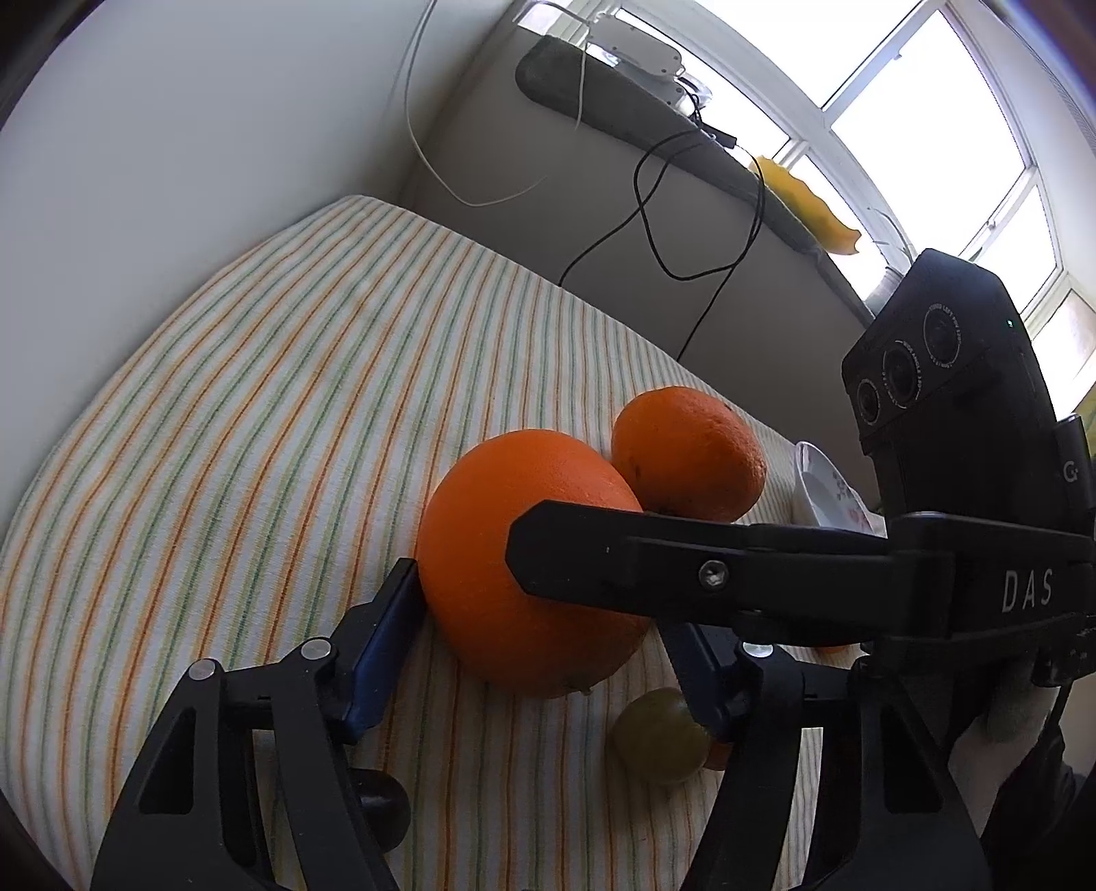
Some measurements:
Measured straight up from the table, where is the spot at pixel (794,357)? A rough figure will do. 4 cm
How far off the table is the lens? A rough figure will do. 12 cm
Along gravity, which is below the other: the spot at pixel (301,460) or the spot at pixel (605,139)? the spot at pixel (301,460)
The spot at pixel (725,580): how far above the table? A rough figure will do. 8 cm
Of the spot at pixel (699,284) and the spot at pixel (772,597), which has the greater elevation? the spot at pixel (772,597)
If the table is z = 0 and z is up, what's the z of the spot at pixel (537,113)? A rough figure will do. 10 cm
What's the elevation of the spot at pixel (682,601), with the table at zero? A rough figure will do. 8 cm
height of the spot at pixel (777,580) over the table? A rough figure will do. 9 cm
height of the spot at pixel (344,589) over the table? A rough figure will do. 0 cm
